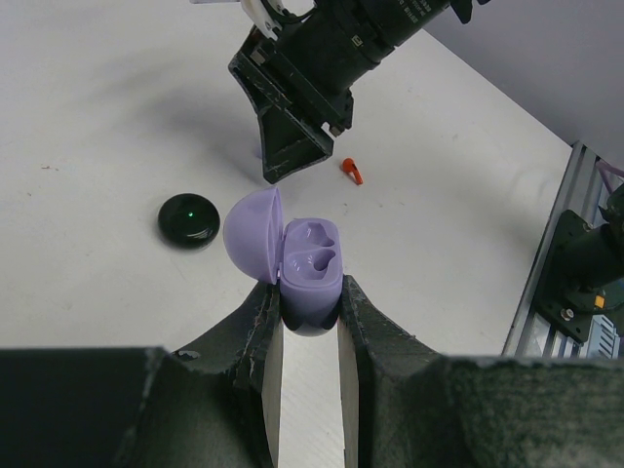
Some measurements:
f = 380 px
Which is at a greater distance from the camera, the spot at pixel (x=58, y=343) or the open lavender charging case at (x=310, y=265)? the spot at pixel (x=58, y=343)
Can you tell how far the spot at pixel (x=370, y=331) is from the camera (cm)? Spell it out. nine centimetres
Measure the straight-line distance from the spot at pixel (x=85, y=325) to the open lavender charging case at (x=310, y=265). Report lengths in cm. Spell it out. twenty-one centimetres
